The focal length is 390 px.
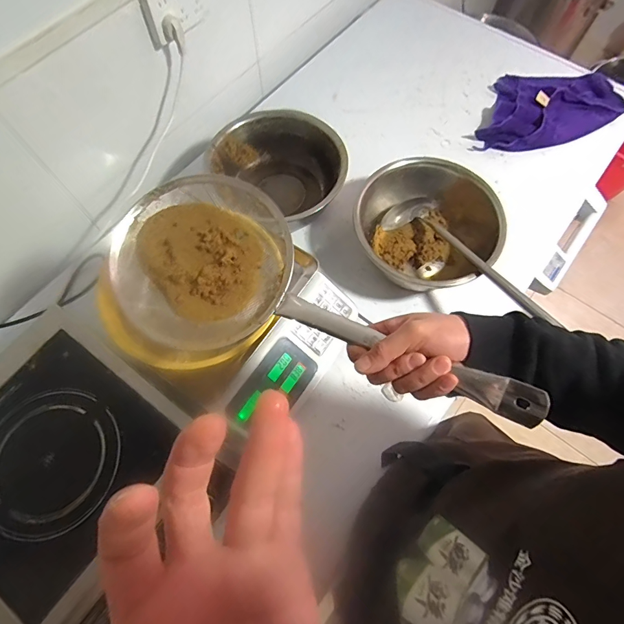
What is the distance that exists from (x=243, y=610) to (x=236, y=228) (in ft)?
1.367

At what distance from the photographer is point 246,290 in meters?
0.500

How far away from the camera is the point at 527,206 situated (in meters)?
0.980

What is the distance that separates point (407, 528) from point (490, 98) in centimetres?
109.3

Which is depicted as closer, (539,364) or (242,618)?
(242,618)

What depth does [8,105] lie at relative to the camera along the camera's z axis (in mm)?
680

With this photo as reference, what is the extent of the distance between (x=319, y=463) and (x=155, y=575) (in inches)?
23.52

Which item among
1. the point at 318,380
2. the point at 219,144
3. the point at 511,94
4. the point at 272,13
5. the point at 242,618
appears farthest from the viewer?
the point at 272,13

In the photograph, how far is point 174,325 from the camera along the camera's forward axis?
0.467 m

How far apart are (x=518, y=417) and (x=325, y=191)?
2.290 ft

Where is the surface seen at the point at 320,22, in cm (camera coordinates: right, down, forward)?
(2.9, -105.0, 142.4)

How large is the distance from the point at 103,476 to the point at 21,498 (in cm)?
12.0

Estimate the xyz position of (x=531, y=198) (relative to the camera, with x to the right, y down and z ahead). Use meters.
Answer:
(0.549, -0.284, 0.984)

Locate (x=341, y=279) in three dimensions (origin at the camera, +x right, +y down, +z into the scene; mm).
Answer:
(67, -74, 890)

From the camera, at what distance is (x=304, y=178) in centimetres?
95.5

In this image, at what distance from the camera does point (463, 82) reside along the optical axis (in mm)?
1074

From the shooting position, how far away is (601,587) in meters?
0.228

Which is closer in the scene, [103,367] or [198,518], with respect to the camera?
[198,518]

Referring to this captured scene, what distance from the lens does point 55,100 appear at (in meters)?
0.736

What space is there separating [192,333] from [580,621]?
411mm

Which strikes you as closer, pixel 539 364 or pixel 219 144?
pixel 539 364

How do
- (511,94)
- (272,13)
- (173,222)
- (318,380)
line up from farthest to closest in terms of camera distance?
1. (272,13)
2. (511,94)
3. (318,380)
4. (173,222)

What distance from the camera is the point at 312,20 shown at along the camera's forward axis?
1.420 metres
